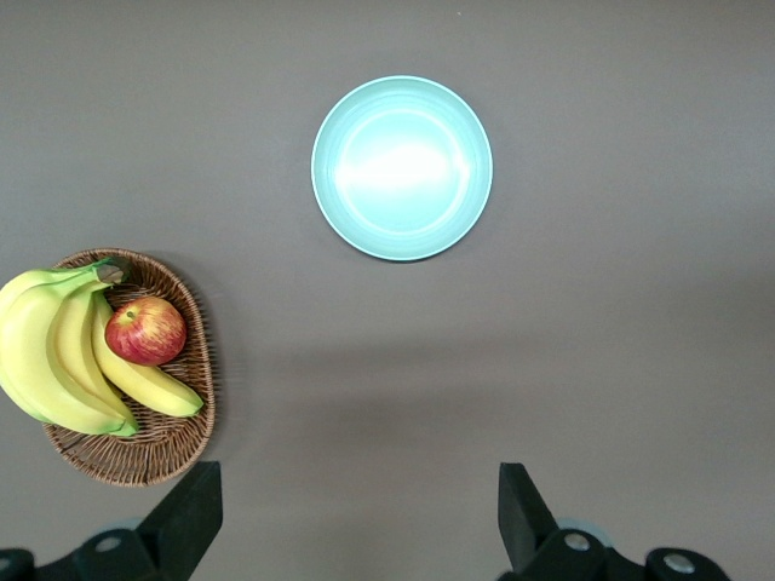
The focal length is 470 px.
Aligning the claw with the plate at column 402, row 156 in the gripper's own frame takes 2cm right and 19cm up.
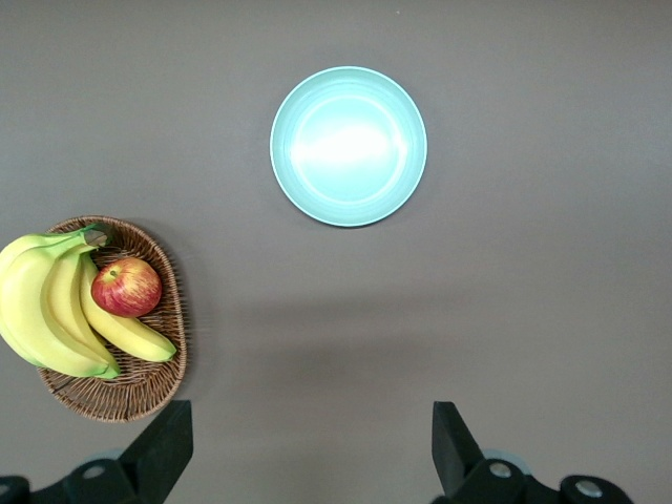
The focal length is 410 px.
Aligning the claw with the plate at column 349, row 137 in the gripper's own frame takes 2cm right and 18cm up.
